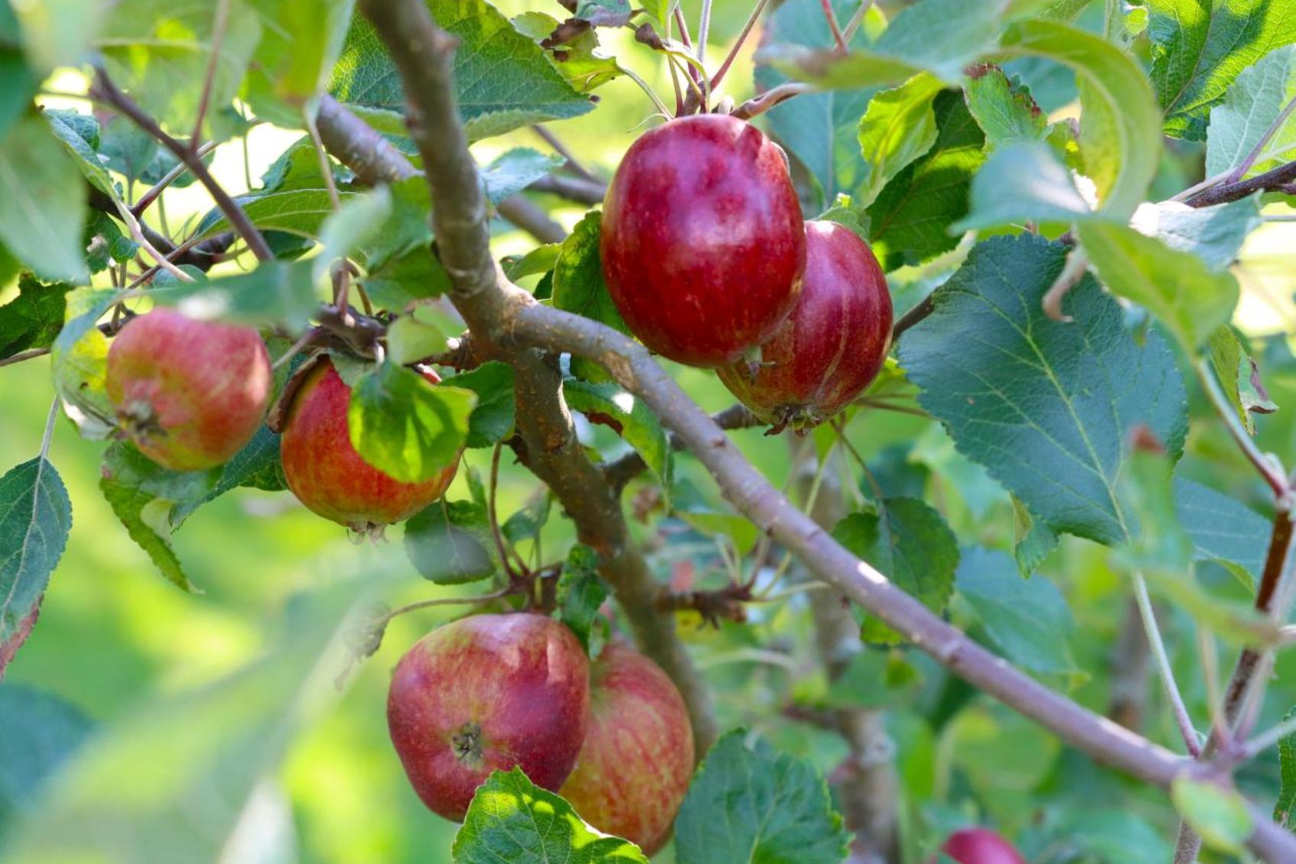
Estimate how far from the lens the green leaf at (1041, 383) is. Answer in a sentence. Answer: It's about 585 mm away.
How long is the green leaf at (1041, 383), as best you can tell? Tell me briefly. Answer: Around 87 mm, longest side.
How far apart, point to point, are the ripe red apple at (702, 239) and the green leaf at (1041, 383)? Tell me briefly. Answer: Approximately 108 mm.
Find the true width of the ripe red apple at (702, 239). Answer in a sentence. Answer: I'd say 55 mm.
